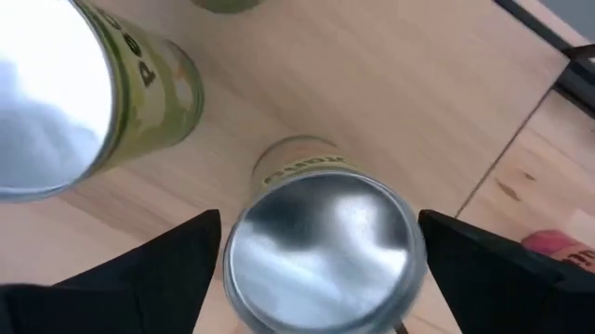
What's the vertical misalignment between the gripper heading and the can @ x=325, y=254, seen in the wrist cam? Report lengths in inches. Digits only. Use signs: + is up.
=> -0.2
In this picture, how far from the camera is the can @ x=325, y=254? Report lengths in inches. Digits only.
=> 3.9
